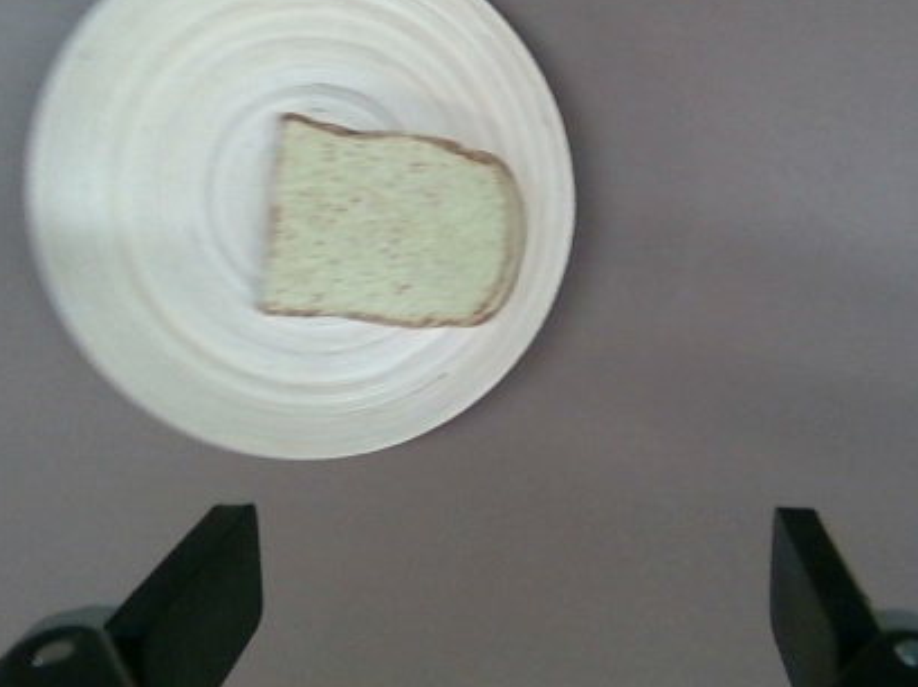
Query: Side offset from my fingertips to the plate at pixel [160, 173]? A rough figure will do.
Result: 23 centimetres to the left.
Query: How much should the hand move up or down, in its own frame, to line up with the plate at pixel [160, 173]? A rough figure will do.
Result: 6 centimetres up.
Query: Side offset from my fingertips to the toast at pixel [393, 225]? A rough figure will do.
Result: 9 centimetres to the left.
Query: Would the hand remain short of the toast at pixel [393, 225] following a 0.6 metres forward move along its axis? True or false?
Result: False.
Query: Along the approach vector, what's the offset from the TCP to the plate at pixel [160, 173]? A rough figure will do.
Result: 35 centimetres.
